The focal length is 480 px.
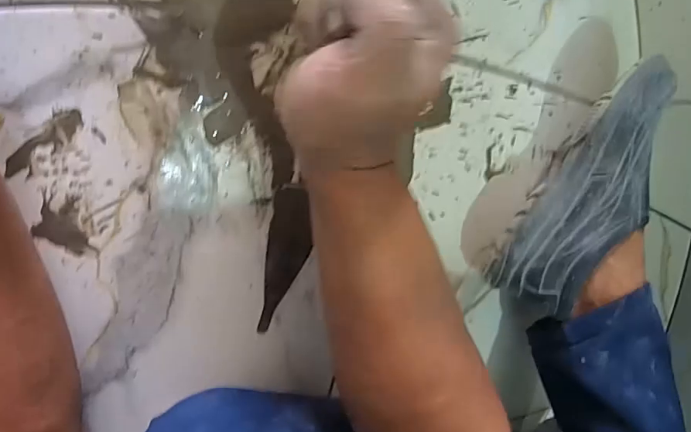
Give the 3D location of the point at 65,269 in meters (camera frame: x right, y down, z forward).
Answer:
(-0.180, 0.034, 0.270)

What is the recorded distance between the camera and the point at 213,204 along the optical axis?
0.303 metres

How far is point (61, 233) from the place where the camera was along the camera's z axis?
26.2cm

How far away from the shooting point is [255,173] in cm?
30.9

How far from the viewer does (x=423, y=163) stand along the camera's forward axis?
1.218 feet

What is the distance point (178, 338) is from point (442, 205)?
0.233 m

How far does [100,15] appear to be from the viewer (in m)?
0.233

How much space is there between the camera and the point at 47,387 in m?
0.217

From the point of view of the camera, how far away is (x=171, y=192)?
11.30 inches

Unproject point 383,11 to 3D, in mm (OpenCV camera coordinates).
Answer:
(17, -72, 160)

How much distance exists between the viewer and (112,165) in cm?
26.4

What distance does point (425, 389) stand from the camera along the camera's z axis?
0.834 ft

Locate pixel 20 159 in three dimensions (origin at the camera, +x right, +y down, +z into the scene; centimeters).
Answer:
(-19.0, -3.8, 23.5)
